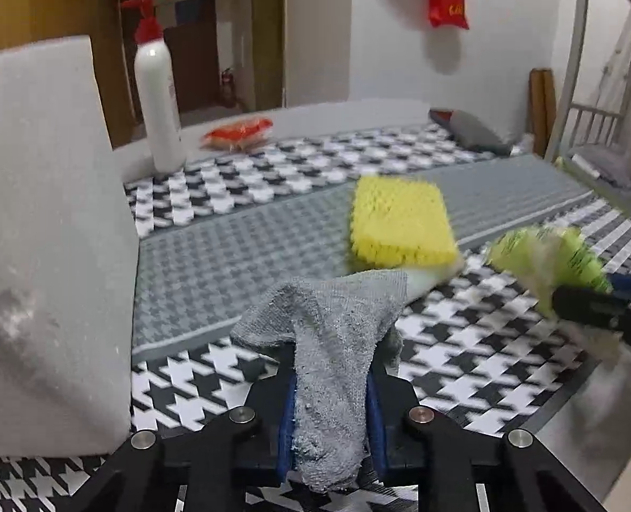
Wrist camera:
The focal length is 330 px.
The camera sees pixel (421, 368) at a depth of fifteen centimetres.
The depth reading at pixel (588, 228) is twenty-five centimetres.
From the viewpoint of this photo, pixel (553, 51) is one hundred forty-nine centimetres away.
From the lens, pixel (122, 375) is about thirteen centimetres away.
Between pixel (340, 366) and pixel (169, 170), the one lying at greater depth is pixel (169, 170).
